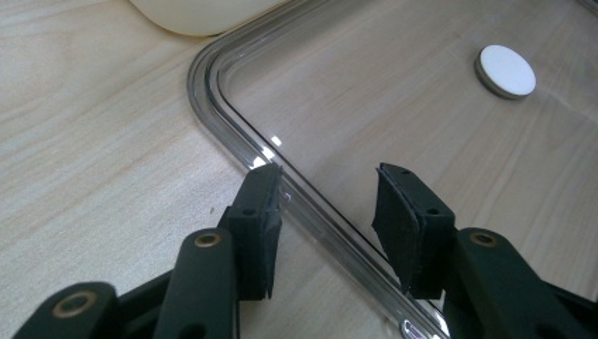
Estimate the distance that separates the spot at <144, 238> and the spot at <547, 60>. In cm, please.
=> 25.5 centimetres
Which is nearer to the camera, would you say: the spot at <547, 60> or the spot at <134, 164>?
=> the spot at <134, 164>
Give me the range from the camera to the spot at <89, 132>. In cm, please.
=> 10.9 centimetres
i need the depth for the spot at <144, 238>
In cm, please.
=> 10.0 centimetres
Quick one: depth of the spot at <65, 113> (cm)?
=> 10.9 centimetres
Depth to the spot at <7, 167>, please. In cm, please.
=> 9.8 centimetres
